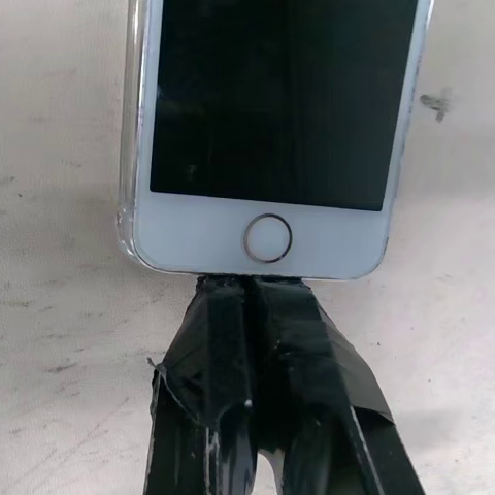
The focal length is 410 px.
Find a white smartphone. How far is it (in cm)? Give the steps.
Position in the image: (265, 119)
Edge pixels: (123, 128), (403, 140)
Size in pixels = sqrt((403 - 123)**2 + (140 - 128)**2) = 280 px
Real size ~ 5.7 cm
Depth = focal length * real size / size in pixels = 410 * 5.7 / 280 = 8.3 cm
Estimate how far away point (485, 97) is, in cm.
10.1
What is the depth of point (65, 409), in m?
0.10
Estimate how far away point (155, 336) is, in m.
0.10
